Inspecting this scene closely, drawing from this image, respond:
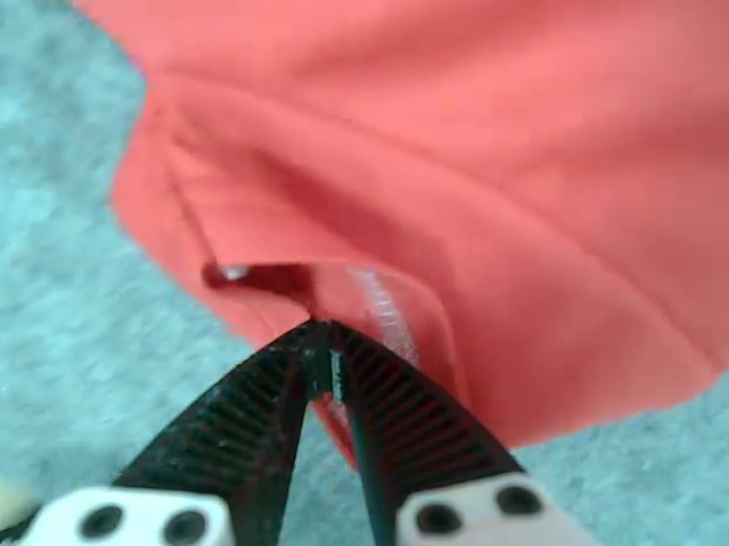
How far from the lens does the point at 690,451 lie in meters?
0.16

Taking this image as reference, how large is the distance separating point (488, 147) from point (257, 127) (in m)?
0.05

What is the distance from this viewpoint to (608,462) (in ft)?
0.52

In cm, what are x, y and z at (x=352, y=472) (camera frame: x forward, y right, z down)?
(15.1, -0.2, 6.0)

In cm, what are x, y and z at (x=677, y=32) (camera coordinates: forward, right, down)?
(10.9, 6.7, -4.9)

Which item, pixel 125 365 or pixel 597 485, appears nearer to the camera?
pixel 125 365

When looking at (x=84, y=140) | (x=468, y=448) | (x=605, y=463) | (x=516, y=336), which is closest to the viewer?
(x=468, y=448)

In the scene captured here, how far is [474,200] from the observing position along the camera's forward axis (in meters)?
0.12

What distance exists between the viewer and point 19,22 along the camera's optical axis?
100 mm

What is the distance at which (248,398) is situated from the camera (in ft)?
0.33

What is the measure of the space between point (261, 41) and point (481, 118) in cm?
4.8

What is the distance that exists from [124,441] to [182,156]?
0.272ft

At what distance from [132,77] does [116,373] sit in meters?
0.07

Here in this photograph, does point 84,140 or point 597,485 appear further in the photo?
point 597,485

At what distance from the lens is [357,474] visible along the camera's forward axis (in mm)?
151

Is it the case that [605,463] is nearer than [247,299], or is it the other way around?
[247,299]

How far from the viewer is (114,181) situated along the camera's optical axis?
114mm

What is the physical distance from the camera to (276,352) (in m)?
0.12

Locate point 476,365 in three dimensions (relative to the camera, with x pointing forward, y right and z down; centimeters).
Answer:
(13.5, 3.1, 2.6)

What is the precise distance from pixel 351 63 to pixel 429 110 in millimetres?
19

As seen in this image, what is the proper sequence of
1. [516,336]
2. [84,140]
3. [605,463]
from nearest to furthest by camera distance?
[84,140], [516,336], [605,463]

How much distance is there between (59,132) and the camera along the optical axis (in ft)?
0.36
